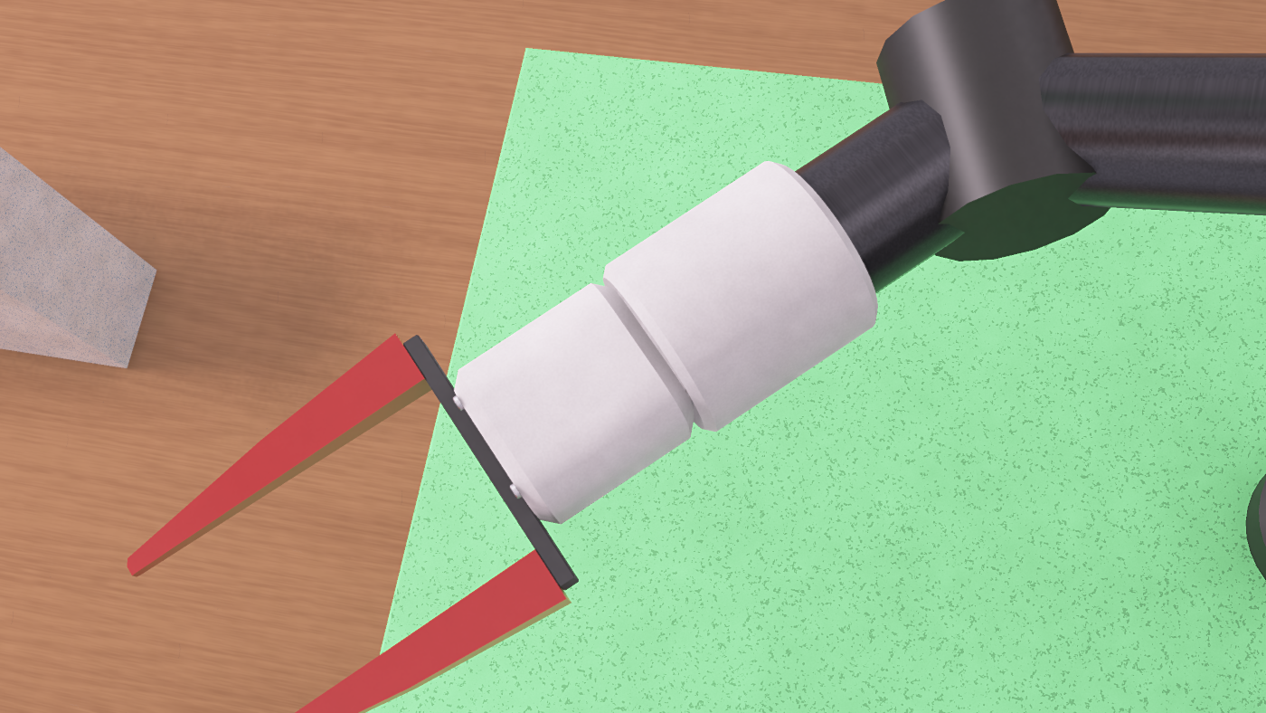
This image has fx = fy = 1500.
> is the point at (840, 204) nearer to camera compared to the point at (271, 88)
yes
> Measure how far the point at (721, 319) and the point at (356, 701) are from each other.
about 165 millimetres
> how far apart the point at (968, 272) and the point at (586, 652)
about 280 millimetres
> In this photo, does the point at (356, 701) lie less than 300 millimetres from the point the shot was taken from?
no
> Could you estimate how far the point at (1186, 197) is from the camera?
about 462 millimetres
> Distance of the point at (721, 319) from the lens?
about 462 millimetres
